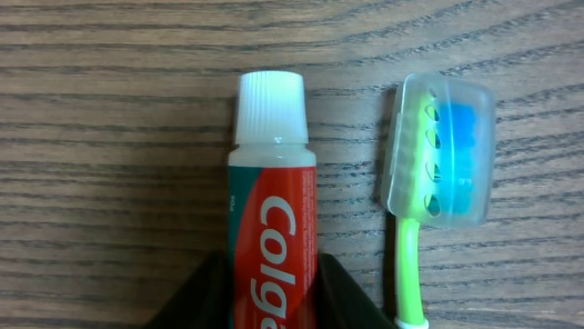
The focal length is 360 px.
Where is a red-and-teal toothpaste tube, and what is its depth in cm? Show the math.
Position in the image: (271, 161)
Edges: (229, 205), (315, 205)
Size in pixels = 315 − 229 = 86 px
Real size ≈ 2.0 cm
Depth = focal length × real size ÷ size in pixels = 360 × 2.0 ÷ 86 = 8.4 cm
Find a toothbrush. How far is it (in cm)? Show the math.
Position in the image: (436, 177)
Edges: (382, 199), (486, 216)
Size in pixels = √((486 − 382)² + (216 − 199)²) = 105 px
Real size ≈ 2.7 cm
Depth = focal length × real size ÷ size in pixels = 360 × 2.7 ÷ 105 = 9.3 cm
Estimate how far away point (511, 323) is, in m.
0.09
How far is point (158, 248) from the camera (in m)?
0.10
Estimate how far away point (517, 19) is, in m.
0.10
